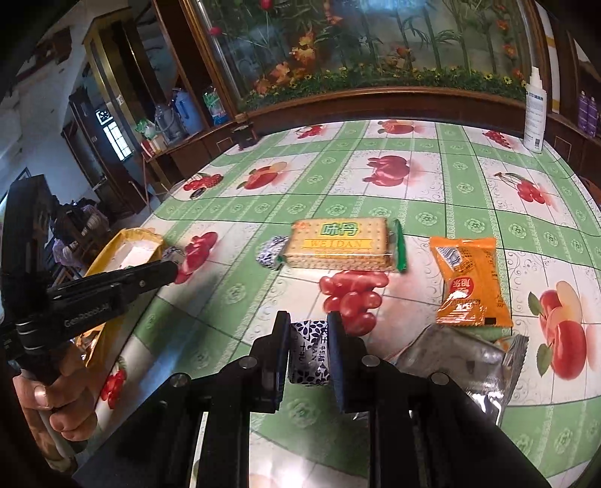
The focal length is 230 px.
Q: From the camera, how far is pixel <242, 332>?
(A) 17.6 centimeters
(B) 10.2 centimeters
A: A
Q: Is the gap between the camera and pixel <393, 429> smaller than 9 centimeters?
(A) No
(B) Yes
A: B
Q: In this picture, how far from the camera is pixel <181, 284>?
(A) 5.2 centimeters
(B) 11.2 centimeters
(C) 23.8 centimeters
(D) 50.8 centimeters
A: C
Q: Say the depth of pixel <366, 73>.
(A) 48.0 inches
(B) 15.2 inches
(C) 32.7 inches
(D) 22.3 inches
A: C
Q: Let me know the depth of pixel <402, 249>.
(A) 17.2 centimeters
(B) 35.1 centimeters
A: A
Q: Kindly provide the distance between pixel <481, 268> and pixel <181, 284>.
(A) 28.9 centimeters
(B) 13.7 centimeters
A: A
